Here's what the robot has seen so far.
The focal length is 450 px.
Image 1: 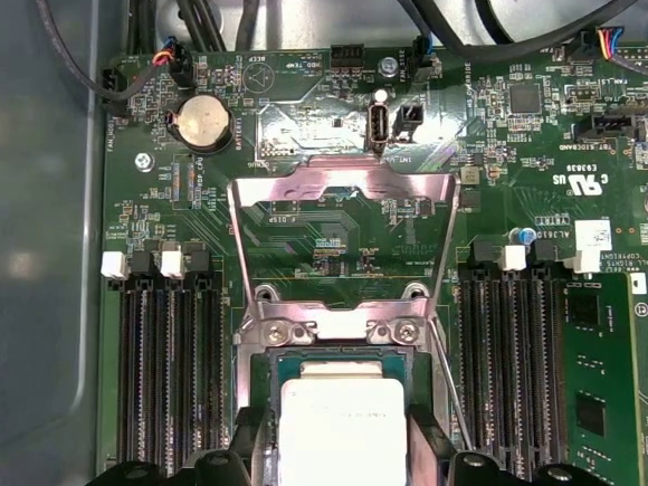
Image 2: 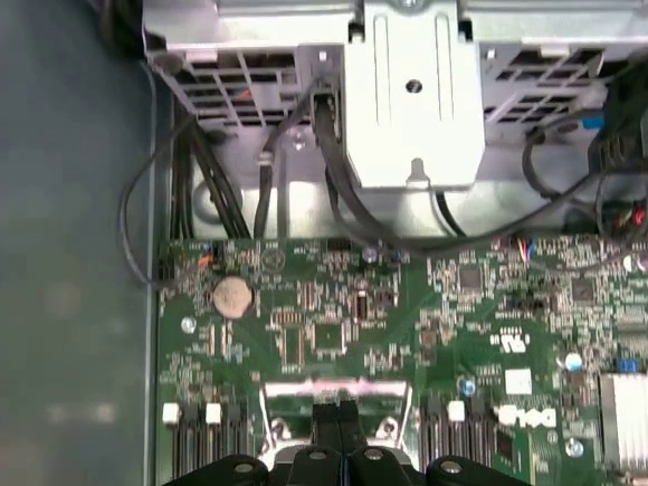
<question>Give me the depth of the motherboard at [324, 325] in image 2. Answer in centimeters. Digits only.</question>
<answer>22.9</answer>
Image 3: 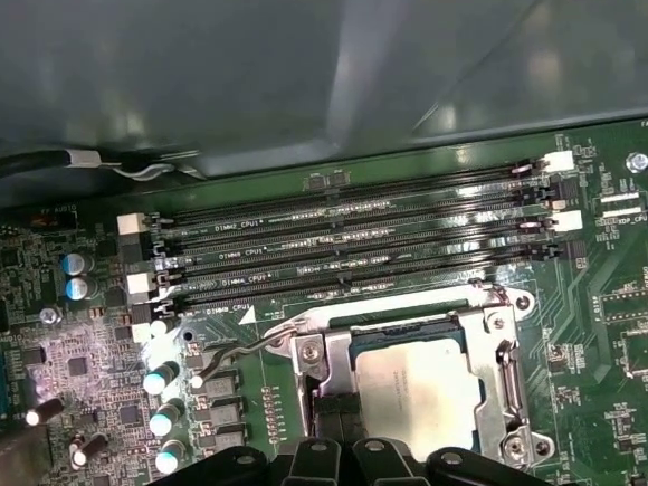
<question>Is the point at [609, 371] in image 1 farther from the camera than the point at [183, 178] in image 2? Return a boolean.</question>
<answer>false</answer>
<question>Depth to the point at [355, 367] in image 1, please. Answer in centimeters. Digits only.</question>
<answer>15.6</answer>
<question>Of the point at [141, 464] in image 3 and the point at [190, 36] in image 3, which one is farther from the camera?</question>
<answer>point at [141, 464] in image 3</answer>
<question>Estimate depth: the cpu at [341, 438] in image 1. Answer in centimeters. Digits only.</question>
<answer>15.0</answer>
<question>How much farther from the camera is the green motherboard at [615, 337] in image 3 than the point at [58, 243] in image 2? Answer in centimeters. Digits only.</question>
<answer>2.5</answer>
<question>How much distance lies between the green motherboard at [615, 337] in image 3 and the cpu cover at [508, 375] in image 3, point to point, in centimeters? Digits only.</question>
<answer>4.7</answer>
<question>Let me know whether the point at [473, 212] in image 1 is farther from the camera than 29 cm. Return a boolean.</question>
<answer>false</answer>
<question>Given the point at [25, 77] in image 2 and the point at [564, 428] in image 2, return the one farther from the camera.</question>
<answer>point at [564, 428] in image 2</answer>
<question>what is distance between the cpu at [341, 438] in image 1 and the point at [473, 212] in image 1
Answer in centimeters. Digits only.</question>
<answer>9.4</answer>
